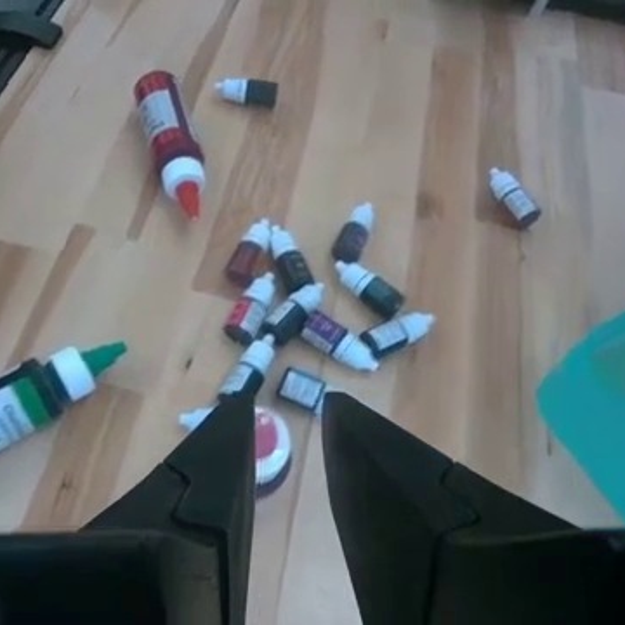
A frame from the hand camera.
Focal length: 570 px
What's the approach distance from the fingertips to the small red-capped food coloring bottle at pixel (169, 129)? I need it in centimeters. 29.7
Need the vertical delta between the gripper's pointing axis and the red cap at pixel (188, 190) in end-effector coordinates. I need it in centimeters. up 0.4
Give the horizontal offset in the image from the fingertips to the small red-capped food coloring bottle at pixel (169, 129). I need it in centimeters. left 5.4
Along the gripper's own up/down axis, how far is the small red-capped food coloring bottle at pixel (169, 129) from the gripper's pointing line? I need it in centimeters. up 4.0
